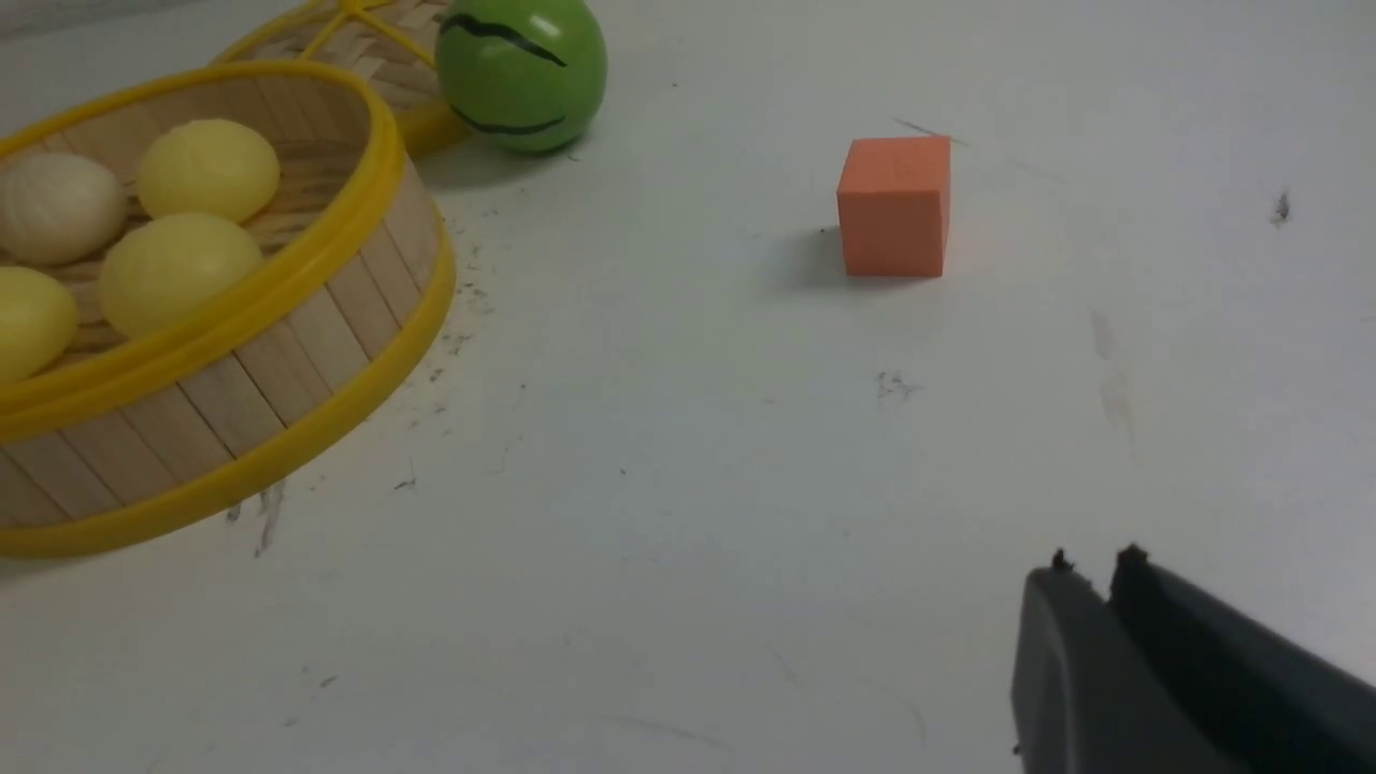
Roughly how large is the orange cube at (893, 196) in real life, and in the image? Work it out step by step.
True span ≈ 4.7 cm
Endpoints: (892, 275), (895, 137)
Apparent span = √((895 - 892)² + (275 - 137)²) = 138 px
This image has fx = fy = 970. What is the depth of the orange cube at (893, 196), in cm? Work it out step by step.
Distance = focal length · true span / apparent span = 970 · 4.7 / 138 = 33.0 cm
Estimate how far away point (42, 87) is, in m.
0.664
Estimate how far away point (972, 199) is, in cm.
36.3
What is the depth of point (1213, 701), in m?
0.086
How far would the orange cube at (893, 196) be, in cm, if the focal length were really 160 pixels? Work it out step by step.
Distance = focal length · true span / apparent span = 160 · 4.7 / 138 = 5.4 cm
